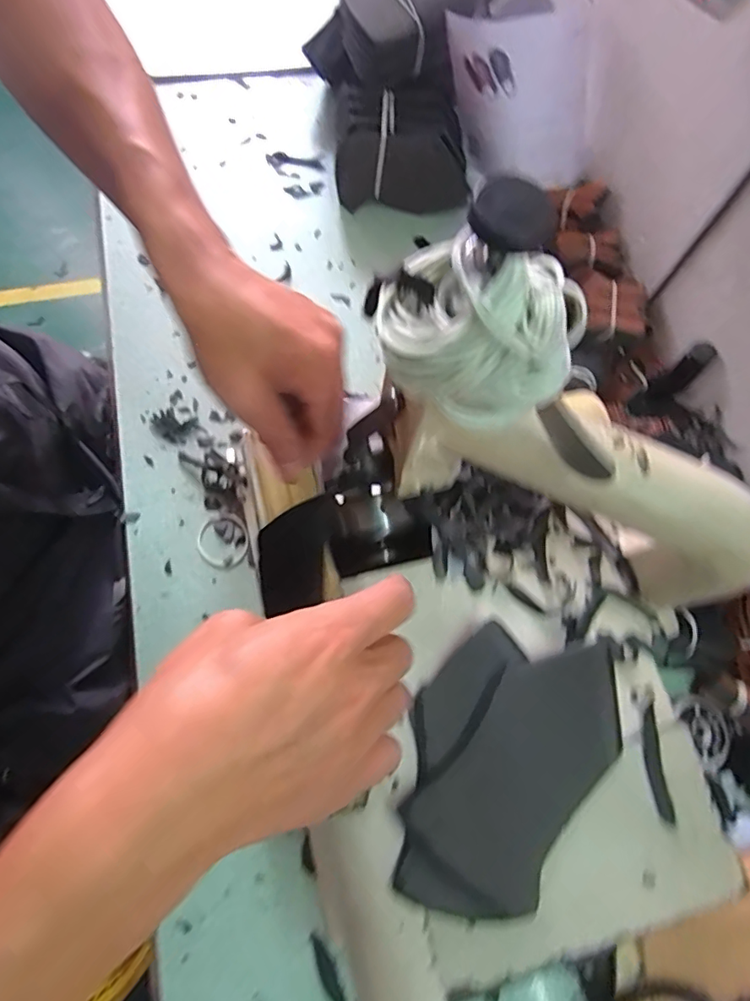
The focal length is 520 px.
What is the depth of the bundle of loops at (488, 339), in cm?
17.0
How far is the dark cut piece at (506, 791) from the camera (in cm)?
29.0
